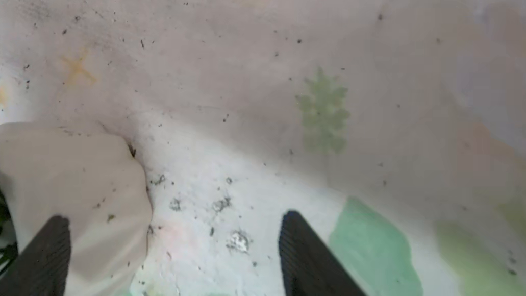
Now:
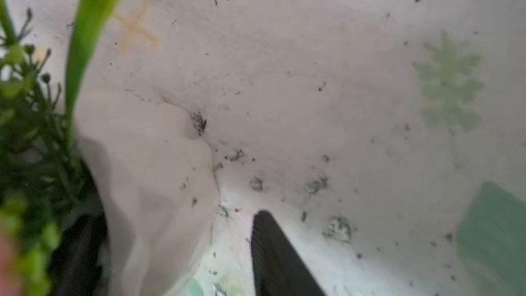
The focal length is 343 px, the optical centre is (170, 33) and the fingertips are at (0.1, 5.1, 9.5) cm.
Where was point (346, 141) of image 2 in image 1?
[244, 164]
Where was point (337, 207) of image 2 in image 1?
[238, 222]
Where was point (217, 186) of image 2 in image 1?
[149, 206]
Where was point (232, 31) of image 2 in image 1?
[156, 71]
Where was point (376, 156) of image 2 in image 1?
[268, 177]
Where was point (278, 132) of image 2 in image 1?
[192, 158]
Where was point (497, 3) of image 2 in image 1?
[360, 43]
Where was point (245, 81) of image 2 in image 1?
[166, 115]
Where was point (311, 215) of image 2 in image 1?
[217, 230]
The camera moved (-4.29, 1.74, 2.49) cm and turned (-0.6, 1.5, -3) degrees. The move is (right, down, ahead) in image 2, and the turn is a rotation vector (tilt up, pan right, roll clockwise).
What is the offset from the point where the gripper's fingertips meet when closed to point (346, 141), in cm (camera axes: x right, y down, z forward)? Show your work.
Same point in image 1: (244, 164)
Lens distortion: small
Without the rotation = (244, 164) rotated by (0.6, -1.5, 3) degrees = (228, 163)
Disparity in x = 228 − 346 = -118 px
Pixels from centre = 228 − 170 = 58 px
Depth = (focal length × move right − pixels from centre × move ahead) ÷ disparity = (343 × (-4.29) − 58 × 2.49) ÷ (-118) = (-1471.47 − 144.42) ÷ (-118) = -1615.89 ÷ (-118) = 13.7 cm
Right of the camera ≈ 7.1 cm
Down from the camera ≈ 4.0 cm
Offset = (right, down, depth) − fingertips = (7.1, 4.0, 13.7) − (0.1, 5.1, 9.5) = (7.0, -1.1, 4.2) cm
Between the fingers? no
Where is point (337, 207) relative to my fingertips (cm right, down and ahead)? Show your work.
Same point in image 1: (238, 222)
Lens distortion: small
Without the rotation = (238, 222) rotated by (0.6, -1.5, 3) degrees = (219, 220)
Disparity in x = 219 − 337 = -118 px
Pixels from centre = 219 − 170 = 49 px
Depth = (focal length × move right − pixels from centre × move ahead) ÷ disparity = (343 × (-4.29) − 49 × 2.49) ÷ (-118) = (-1471.47 − 122.01) ÷ (-118) = -1593.48 ÷ (-118) = 13.5 cm
Right of the camera ≈ 6.6 cm
Down from the camera ≈ 6.4 cm
Offset = (right, down, depth) − fingertips = (6.6, 6.4, 13.5) − (0.1, 5.1, 9.5) = (6.5, 1.3, 4.0) cm
Between the fingers? no
